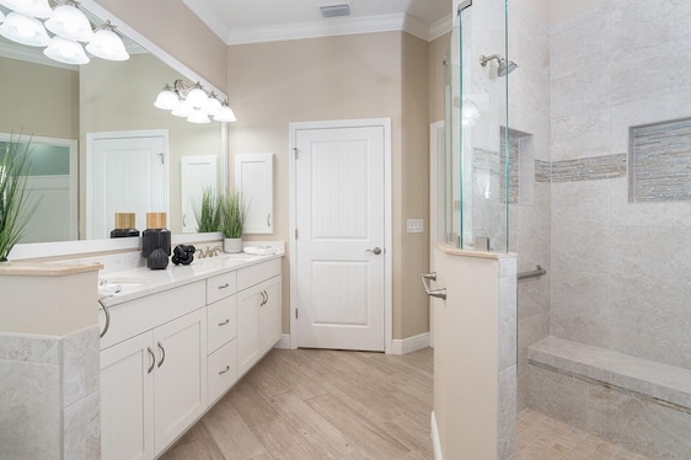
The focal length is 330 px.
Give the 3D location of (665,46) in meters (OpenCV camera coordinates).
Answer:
(1.83, -1.05, 1.89)

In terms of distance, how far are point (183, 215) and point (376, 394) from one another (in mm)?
1914

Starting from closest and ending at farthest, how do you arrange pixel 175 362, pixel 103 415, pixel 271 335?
1. pixel 103 415
2. pixel 175 362
3. pixel 271 335

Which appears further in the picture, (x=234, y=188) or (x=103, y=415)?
(x=234, y=188)

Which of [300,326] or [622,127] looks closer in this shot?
[622,127]

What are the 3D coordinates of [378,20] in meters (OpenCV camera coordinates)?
(0.29, -1.85, 2.89)

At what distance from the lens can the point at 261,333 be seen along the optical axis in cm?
260

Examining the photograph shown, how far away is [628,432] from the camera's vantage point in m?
1.77

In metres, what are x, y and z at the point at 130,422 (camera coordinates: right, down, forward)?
(-0.87, 0.78, 1.36)

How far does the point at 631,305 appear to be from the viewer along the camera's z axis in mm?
2061

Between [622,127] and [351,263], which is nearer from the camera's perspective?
[622,127]

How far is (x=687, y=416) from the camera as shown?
1.61 metres

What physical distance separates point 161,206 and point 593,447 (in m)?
2.94

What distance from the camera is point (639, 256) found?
2.03 metres

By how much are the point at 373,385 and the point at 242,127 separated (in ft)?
8.21

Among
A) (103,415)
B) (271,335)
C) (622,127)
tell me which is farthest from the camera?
(271,335)

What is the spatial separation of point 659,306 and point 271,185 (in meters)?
2.88

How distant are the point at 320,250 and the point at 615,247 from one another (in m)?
2.15

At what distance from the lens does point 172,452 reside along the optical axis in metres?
1.71

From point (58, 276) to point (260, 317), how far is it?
179 centimetres

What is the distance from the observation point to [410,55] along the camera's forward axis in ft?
9.80

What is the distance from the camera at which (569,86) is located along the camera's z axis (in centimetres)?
224

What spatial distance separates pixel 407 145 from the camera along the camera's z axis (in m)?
2.97
